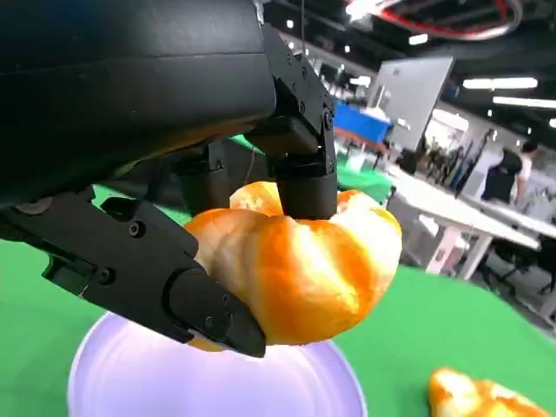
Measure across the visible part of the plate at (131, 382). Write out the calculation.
Physical size: about 19.3 cm
Edges: (72, 365), (349, 365)
Size in the image = 349 - 72 = 277 px
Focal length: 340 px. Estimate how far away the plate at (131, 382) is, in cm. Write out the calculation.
Distance from the camera = focal length * physical size / size in the image = 340 * 19.3 / 277 = 23.7 cm
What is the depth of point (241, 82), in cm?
7.9
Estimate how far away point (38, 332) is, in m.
0.24
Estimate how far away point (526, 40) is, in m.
4.31
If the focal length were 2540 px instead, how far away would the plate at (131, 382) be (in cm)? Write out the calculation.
Distance from the camera = focal length * physical size / size in the image = 2540 * 19.3 / 277 = 177.0 cm
